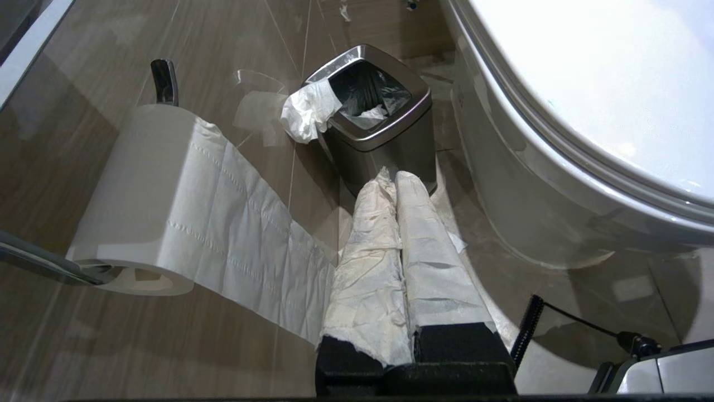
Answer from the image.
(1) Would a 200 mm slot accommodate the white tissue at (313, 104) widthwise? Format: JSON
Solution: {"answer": true}
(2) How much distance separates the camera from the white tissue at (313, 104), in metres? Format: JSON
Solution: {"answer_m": 0.644}
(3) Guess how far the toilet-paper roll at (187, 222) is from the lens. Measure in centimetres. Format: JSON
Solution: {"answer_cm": 20.3}
